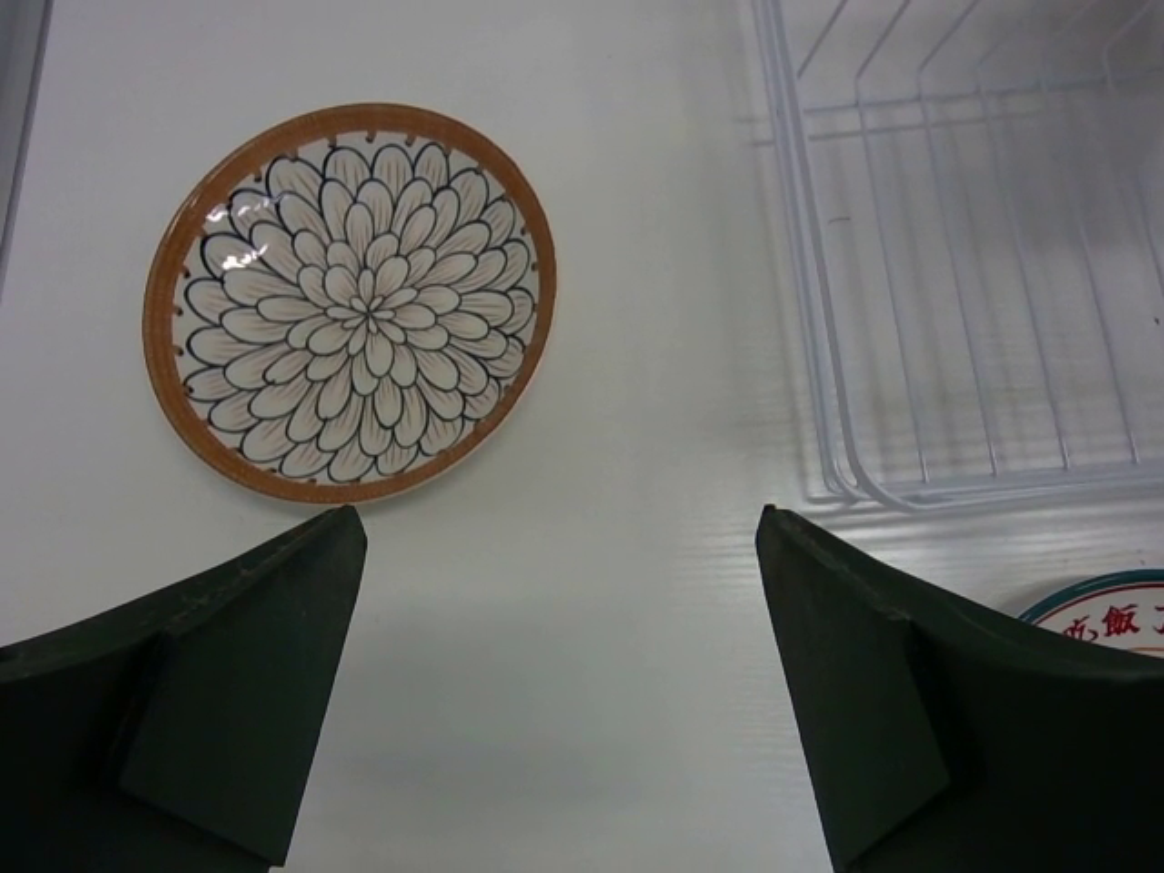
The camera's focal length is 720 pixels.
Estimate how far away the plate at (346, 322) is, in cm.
34.9
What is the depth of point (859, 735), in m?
0.095
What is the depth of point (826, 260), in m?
0.358
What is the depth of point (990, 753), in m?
0.064
